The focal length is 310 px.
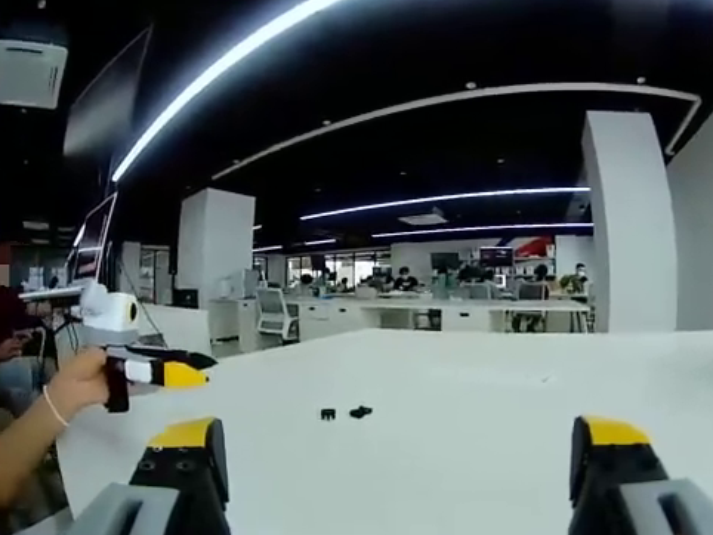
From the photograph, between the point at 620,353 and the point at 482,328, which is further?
the point at 482,328

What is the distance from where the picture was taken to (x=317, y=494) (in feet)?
0.71

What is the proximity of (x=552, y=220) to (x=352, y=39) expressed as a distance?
4056 millimetres

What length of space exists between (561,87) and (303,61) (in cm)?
228.4

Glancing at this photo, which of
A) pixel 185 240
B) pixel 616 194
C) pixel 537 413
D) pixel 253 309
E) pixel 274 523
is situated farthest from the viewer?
pixel 185 240

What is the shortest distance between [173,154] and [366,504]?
4.76 m

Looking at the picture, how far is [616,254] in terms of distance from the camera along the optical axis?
1.92m

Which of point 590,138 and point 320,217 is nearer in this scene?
point 590,138

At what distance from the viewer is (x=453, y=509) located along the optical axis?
0.610 ft

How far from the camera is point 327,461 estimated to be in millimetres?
274

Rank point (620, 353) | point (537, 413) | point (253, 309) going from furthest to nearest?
point (253, 309)
point (620, 353)
point (537, 413)

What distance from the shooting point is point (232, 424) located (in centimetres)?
34.9

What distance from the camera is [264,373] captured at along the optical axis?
0.60m

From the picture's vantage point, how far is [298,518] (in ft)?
0.60

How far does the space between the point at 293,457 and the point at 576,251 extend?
17.116 ft

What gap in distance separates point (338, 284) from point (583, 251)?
13.197 ft

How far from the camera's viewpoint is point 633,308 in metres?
1.79

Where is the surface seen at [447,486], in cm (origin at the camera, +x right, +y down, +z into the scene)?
(7.5, 19.5, 21.7)

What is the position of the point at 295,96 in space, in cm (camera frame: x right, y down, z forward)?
(-67.1, -173.2, 279.4)

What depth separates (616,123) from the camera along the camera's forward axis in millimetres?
1928

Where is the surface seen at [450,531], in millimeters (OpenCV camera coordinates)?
(62, 195, 161)

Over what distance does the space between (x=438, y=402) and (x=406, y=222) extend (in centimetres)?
459.1

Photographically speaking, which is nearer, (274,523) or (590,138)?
(274,523)
